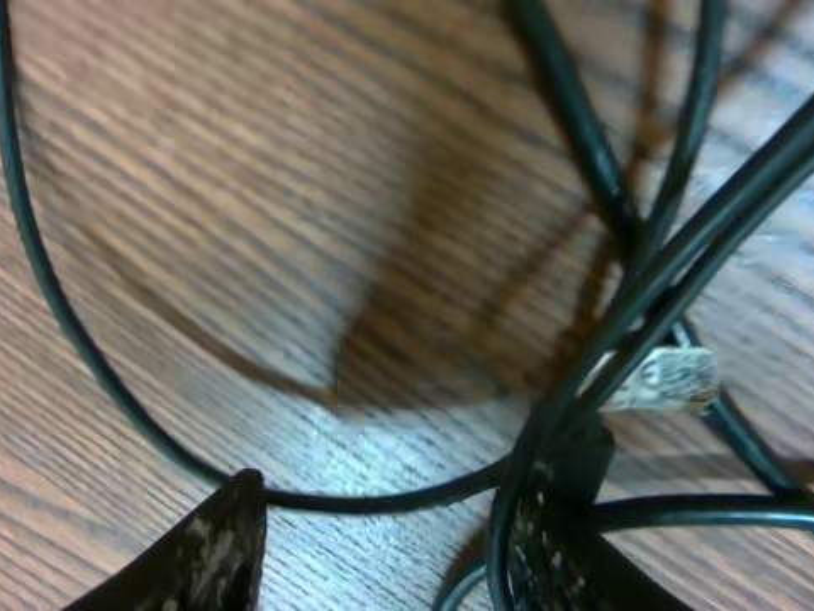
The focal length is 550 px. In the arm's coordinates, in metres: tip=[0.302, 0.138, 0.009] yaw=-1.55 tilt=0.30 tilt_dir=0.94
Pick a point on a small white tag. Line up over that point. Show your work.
Small white tag: at (672, 382)
Where the gripper would land: (407, 454)
Error right in the image ~ 0.044 m
Error up in the image ~ 0.023 m
Image right, in the arm's axes = (cos(yaw), sin(yaw)) = (cos(-1.55), sin(-1.55)) = (0.021, -1.000)
Image up, in the arm's axes = (-sin(yaw), cos(yaw)) = (1.000, 0.021)
Move = error right * image right + error up * image up = 0.044 * (0.021, -1.000) + 0.023 * (1.000, 0.021) = (0.024, -0.044) m
New position = tip + move = (0.302, 0.138) + (0.024, -0.044) = (0.326, 0.094) m
Length of the move = sqrt(0.024**2 + (-0.044)**2) = 0.050 m
Lined up already (within 0.02 m)? 0.050 >= 0.02, so no
